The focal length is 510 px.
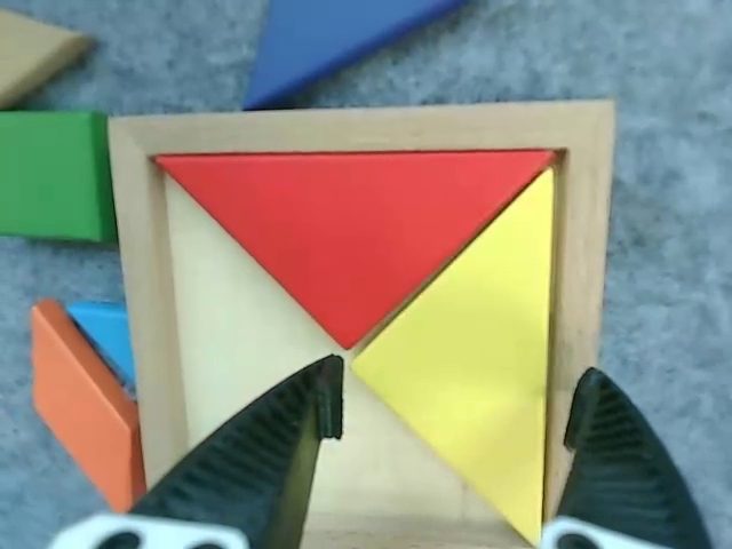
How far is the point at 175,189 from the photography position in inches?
5.44

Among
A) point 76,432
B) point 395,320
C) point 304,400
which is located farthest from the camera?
point 76,432

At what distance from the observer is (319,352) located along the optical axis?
14.1cm

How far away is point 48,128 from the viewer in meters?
0.140

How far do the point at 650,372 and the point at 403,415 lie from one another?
0.063 m

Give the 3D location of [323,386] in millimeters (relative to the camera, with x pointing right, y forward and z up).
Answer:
(-12, 110, -24)

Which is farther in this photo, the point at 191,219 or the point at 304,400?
the point at 191,219

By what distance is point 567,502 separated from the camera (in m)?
0.080

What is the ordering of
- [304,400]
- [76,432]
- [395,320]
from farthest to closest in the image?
[76,432] → [395,320] → [304,400]

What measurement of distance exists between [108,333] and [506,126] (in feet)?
0.407

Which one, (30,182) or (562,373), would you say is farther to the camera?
(30,182)

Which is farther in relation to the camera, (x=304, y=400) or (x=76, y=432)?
(x=76, y=432)

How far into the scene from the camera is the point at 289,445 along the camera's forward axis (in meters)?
0.094

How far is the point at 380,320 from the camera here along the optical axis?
0.421ft

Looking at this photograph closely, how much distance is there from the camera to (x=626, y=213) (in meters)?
0.123

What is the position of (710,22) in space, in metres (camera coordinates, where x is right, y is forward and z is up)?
(0.072, 0.112, 0.055)

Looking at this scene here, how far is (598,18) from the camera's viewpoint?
116mm

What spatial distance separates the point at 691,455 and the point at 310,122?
126 mm

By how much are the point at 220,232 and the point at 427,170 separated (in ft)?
0.194

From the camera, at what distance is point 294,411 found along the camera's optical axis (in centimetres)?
10.3

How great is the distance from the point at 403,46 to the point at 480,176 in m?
0.038

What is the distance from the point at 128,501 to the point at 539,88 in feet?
0.551

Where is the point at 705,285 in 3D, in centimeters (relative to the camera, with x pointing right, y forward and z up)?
(7.7, 12.3, -0.2)
